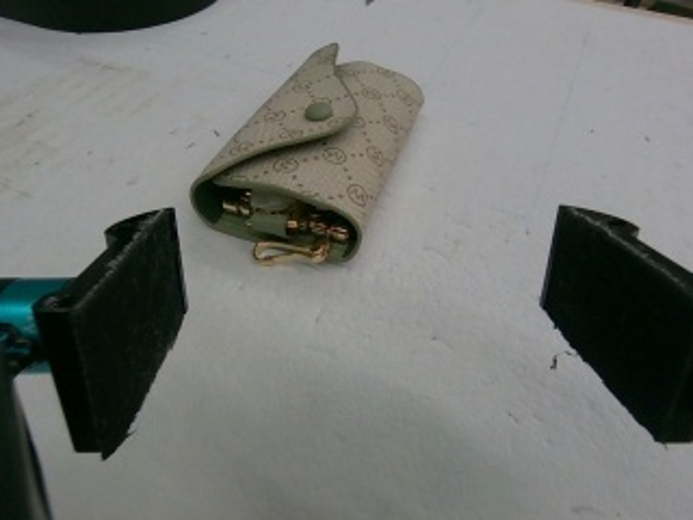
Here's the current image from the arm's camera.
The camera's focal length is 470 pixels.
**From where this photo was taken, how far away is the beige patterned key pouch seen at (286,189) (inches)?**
approx. 6.1 inches

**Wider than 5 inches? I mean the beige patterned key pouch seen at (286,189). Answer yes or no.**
no

